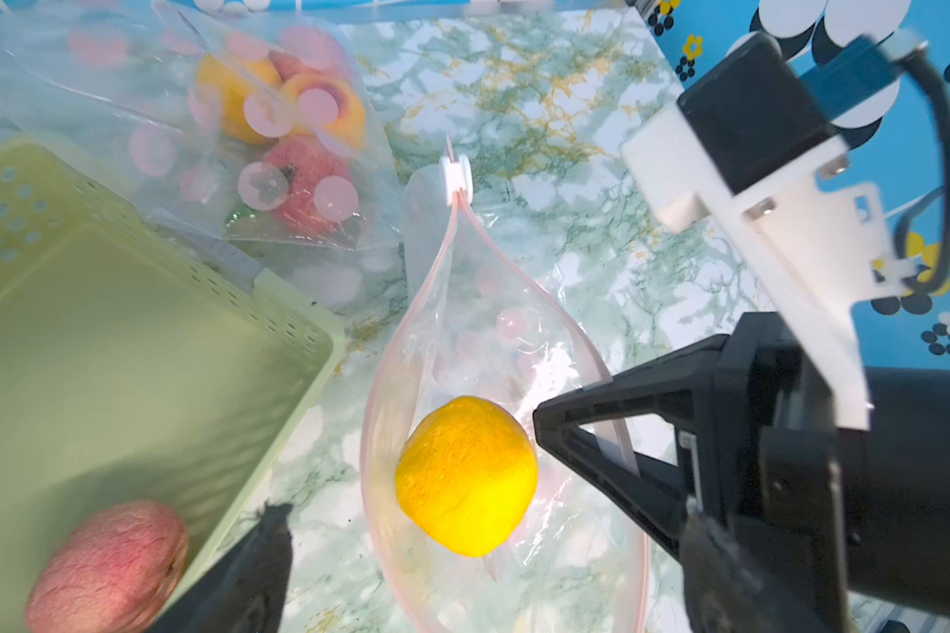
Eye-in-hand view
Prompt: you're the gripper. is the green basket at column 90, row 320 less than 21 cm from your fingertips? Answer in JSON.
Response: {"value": false}

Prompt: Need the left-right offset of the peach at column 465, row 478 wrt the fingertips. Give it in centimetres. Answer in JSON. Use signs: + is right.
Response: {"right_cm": -0.5}

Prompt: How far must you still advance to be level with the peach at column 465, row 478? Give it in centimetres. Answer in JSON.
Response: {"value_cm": 6.9}

